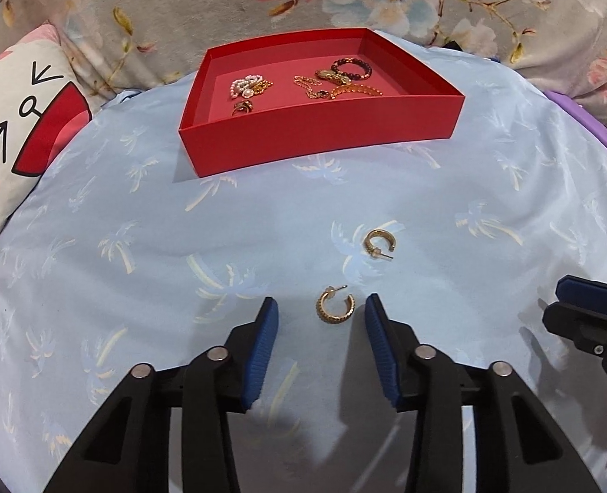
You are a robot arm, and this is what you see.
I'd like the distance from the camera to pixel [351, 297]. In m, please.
0.131 m
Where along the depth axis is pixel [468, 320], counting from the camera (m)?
0.116 m
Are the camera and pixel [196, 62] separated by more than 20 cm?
yes
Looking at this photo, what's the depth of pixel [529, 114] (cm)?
26.6 cm
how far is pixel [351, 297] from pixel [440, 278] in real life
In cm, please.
5.2 cm
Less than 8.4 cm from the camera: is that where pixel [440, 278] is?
no
